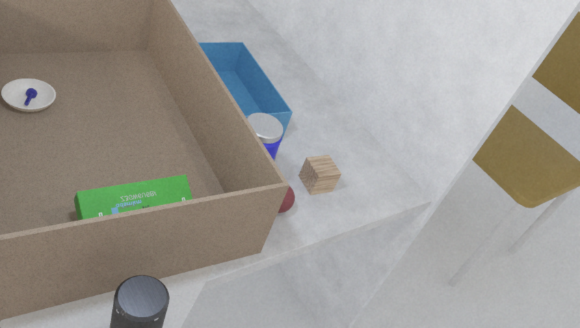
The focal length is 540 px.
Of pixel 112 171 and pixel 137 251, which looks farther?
pixel 112 171

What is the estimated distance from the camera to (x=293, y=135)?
117.4 centimetres

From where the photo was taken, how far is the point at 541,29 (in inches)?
35.28

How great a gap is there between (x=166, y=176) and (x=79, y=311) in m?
0.298

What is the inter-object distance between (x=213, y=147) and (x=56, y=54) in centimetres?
42.0

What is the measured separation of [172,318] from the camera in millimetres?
780

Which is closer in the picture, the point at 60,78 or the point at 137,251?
the point at 137,251

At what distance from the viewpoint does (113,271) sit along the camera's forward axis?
29.48 inches

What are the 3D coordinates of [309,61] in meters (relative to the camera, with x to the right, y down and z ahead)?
(0.051, -0.268, 1.398)

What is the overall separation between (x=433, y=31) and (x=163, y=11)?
1.811ft

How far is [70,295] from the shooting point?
0.741m

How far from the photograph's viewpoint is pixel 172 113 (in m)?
1.104

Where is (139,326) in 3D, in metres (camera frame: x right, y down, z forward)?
(-0.181, 0.196, 0.643)

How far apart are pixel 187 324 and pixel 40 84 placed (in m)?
0.777

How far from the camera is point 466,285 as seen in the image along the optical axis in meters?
1.904

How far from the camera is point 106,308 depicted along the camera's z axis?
76.1cm

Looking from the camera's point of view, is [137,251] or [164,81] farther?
[164,81]
